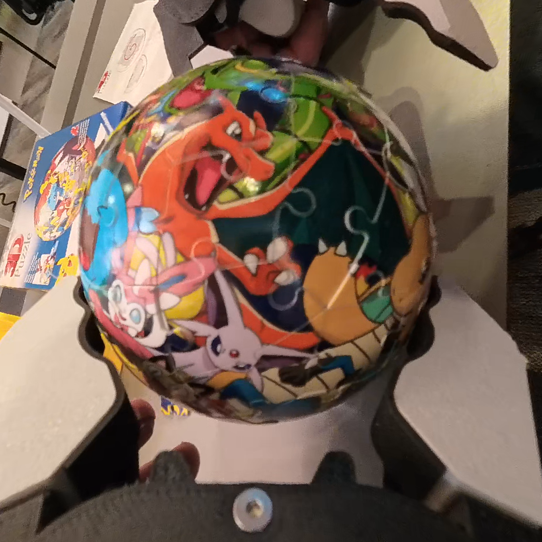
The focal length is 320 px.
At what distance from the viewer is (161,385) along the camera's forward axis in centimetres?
8.8

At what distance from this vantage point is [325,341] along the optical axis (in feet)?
0.25

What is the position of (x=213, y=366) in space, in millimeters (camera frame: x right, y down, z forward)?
(-15, 25, 78)

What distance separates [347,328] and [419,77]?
0.18 meters

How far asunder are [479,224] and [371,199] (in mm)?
109

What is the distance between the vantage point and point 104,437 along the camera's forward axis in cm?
6.1

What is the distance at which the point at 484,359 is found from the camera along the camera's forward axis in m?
0.08

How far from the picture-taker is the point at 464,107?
17.6cm

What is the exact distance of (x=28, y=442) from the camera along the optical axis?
0.06 meters

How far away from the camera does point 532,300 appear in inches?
27.38

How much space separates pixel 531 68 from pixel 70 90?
0.66 m

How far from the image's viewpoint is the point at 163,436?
9.21 inches

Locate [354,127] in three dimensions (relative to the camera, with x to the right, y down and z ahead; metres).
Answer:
(0.020, -0.034, 0.081)

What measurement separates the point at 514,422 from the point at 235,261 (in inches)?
2.60

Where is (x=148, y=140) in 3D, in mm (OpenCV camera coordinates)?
(-30, -31, 78)

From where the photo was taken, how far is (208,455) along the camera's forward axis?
20.6 cm
